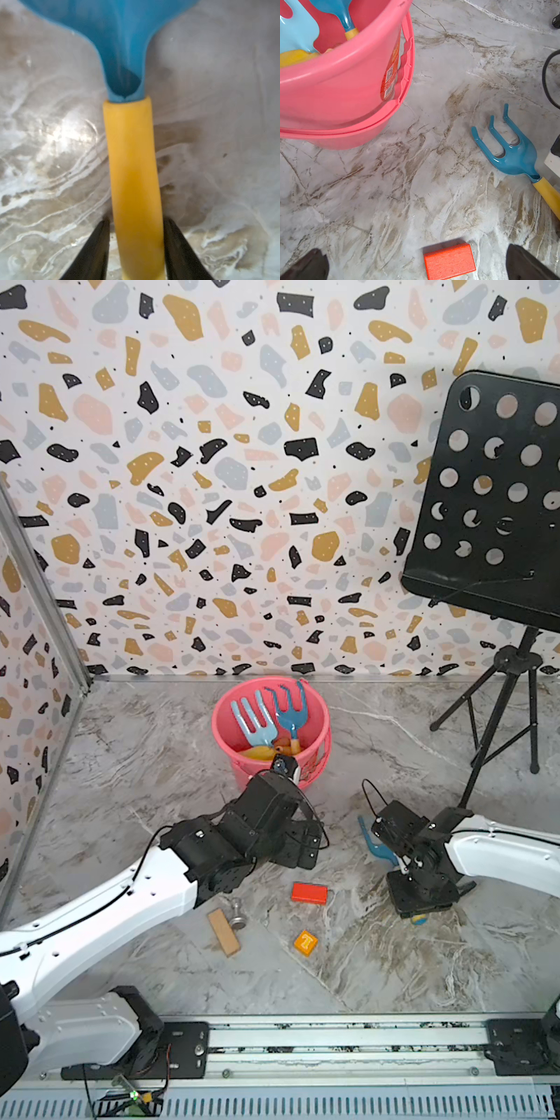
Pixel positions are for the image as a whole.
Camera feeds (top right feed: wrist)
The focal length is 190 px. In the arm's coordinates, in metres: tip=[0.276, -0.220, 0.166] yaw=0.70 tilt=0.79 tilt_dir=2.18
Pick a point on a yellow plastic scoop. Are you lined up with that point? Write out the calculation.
Yellow plastic scoop: pixel (284, 60)
Going straight down, the gripper lands at: (406, 233)
Error right in the picture ≈ -0.114 m
Error up in the picture ≈ 0.141 m
Picture right, in the arm's axes = (cos(yaw), sin(yaw)) = (cos(0.70), sin(0.70)) = (0.765, 0.644)
Picture up, in the arm's axes = (-sin(yaw), cos(yaw)) = (-0.644, 0.765)
Move = error right × picture right + error up × picture up = -0.114 × (0.765, 0.644) + 0.141 × (-0.644, 0.765) = (-0.178, 0.034) m
Goal = tip + move = (0.276, -0.220) + (-0.178, 0.034) = (0.098, -0.186) m
Distance to move = √((-0.178)² + 0.034²) = 0.181 m
Lined up (within 0.02 m)? 0.181 ≥ 0.02, so no
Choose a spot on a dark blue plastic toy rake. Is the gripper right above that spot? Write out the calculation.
Dark blue plastic toy rake: pixel (513, 157)
Going straight down, the gripper lands at: (406, 233)
Error right in the picture ≈ 0.155 m
Error up in the picture ≈ 0.096 m
Picture right, in the arm's axes = (cos(yaw), sin(yaw)) = (cos(0.70), sin(0.70)) = (0.765, 0.644)
Picture up, in the arm's axes = (-sin(yaw), cos(yaw)) = (-0.644, 0.765)
Move = error right × picture right + error up × picture up = 0.155 × (0.765, 0.644) + 0.096 × (-0.644, 0.765) = (0.057, 0.173) m
Goal = tip + move = (0.276, -0.220) + (0.057, 0.173) = (0.333, -0.047) m
Distance to move = √(0.057² + 0.173²) = 0.182 m
Lined up (within 0.02 m)? 0.182 ≥ 0.02, so no
